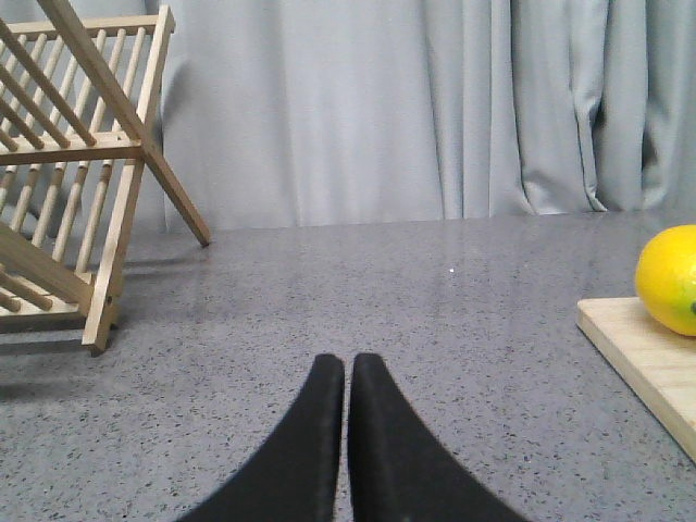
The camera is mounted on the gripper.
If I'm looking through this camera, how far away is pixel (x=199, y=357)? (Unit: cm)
38

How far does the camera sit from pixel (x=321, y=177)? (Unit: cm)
72

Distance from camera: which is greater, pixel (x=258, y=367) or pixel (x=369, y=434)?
pixel (x=258, y=367)

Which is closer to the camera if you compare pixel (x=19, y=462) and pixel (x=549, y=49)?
pixel (x=19, y=462)

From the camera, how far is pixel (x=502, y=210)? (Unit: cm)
71

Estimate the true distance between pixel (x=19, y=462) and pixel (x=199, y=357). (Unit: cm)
12

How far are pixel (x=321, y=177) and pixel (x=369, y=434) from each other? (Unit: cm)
64

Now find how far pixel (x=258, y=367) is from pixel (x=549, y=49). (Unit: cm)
51

